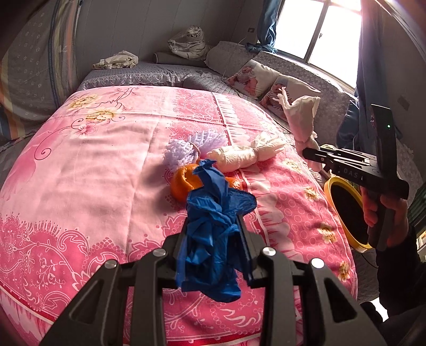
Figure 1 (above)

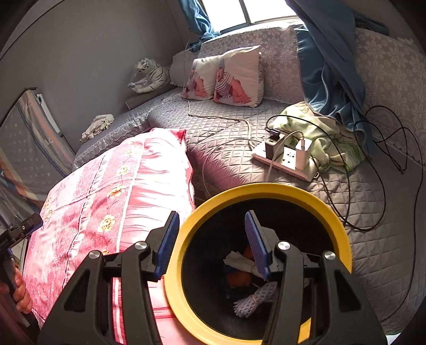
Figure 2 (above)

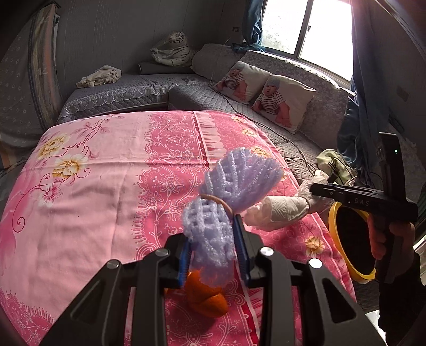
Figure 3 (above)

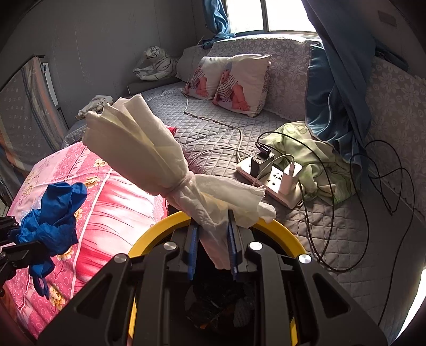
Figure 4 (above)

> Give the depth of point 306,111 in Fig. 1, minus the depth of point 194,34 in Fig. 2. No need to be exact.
-1.41 meters
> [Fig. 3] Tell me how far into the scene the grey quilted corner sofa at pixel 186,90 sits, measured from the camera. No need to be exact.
1.11 meters
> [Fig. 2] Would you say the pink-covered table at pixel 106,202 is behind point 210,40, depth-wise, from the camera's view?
no
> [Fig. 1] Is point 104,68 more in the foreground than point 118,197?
no
